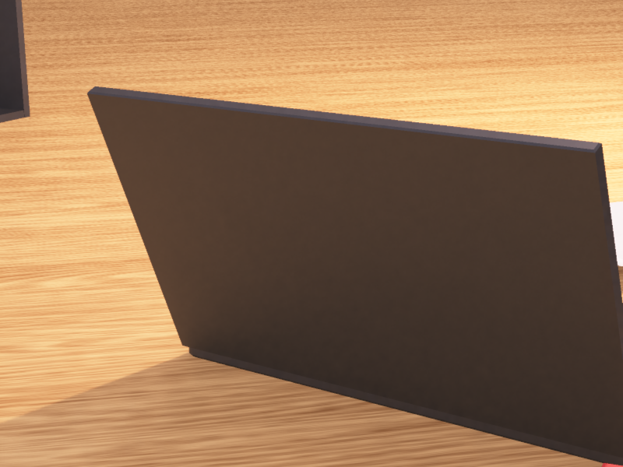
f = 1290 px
Q1. Order the laptop at (385, 260) and the spot at pixel (300, 70) by distance to the camera: which is closest?
A1. the laptop at (385, 260)

Q2. Which one is closer up, the spot at pixel (587, 216) or the spot at pixel (332, 304)?
A2. the spot at pixel (587, 216)

Q3. Depth of the spot at pixel (523, 110) from the viewer?
A3. 1726 millimeters

Q4. The spot at pixel (397, 197) and the spot at pixel (93, 129): which of them is farther from the lens?
A4. the spot at pixel (93, 129)

Q5. what depth is the spot at pixel (332, 166) at
A5. 678 millimeters

